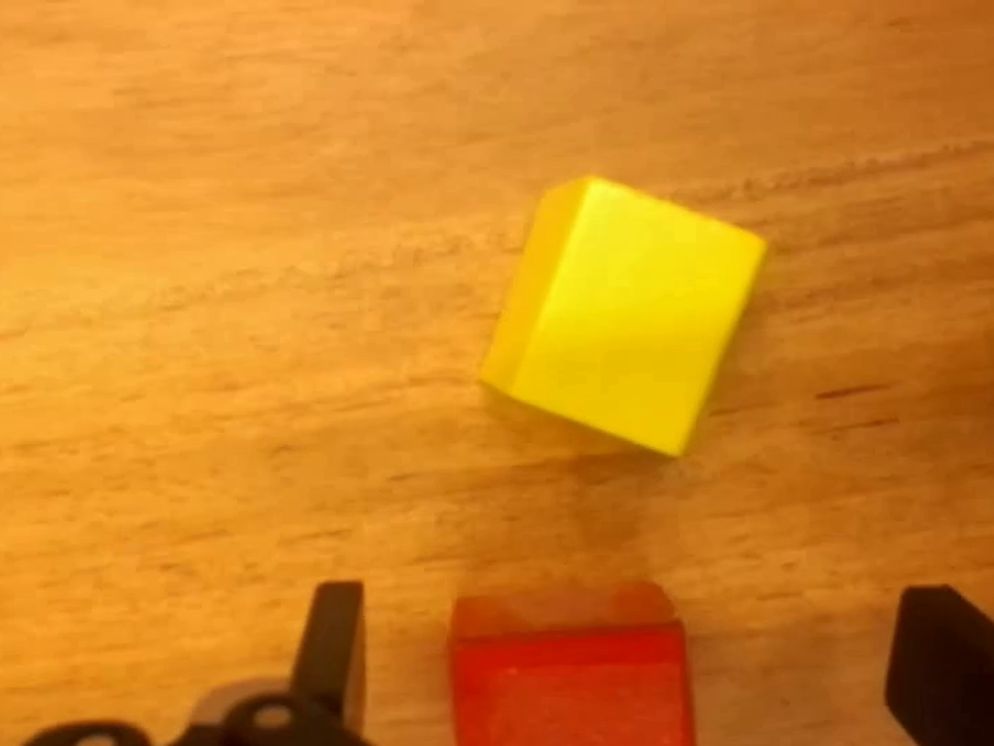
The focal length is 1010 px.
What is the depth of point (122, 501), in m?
0.186
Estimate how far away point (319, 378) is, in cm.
18.0
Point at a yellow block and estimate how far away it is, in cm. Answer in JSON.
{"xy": [636, 270], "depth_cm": 14.7}
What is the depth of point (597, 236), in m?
0.146
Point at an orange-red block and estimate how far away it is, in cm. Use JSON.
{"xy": [570, 659], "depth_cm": 15.5}
